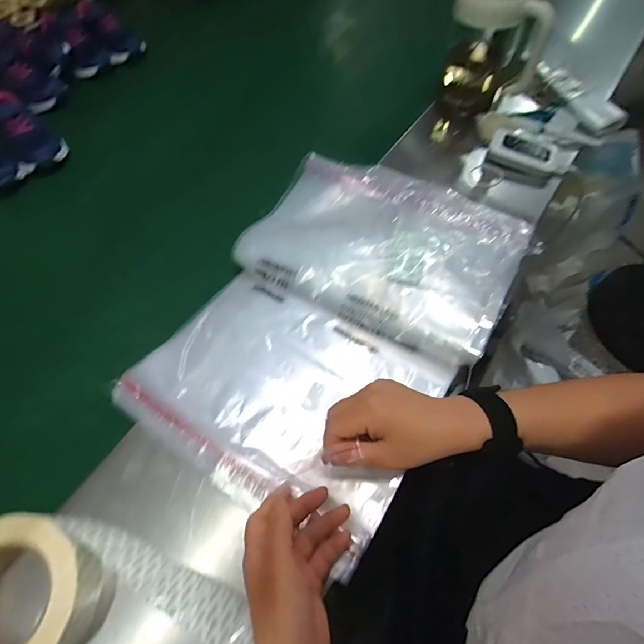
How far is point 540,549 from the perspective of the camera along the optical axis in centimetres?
26.4

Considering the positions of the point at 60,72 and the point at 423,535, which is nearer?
the point at 423,535

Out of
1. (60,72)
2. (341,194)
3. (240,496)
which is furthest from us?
(60,72)

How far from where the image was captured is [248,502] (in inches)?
14.48

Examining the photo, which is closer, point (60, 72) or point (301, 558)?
point (301, 558)

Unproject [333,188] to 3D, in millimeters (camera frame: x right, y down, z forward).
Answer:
(16, -178, 534)

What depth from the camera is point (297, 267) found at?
1.549 feet

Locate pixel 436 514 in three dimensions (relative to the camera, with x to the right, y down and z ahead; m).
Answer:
(0.127, 0.213, 0.443)

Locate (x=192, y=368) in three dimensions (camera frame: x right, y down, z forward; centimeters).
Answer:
(-14.1, 5.1, 43.8)

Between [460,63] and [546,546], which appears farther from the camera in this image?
[460,63]

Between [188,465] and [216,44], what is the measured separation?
722 millimetres

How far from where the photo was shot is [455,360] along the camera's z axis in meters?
0.423

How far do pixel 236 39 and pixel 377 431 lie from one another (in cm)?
72.2

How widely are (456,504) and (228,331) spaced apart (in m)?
0.319

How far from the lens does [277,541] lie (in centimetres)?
28.9

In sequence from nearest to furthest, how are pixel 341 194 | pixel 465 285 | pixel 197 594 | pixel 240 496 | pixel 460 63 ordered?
1. pixel 197 594
2. pixel 240 496
3. pixel 465 285
4. pixel 341 194
5. pixel 460 63

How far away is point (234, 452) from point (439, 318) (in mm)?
248

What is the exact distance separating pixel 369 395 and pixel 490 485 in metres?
0.203

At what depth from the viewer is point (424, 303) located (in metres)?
0.429

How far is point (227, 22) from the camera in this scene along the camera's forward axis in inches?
28.20

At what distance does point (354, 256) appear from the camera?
462mm

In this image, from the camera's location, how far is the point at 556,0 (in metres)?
1.413

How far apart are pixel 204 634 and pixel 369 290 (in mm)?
342
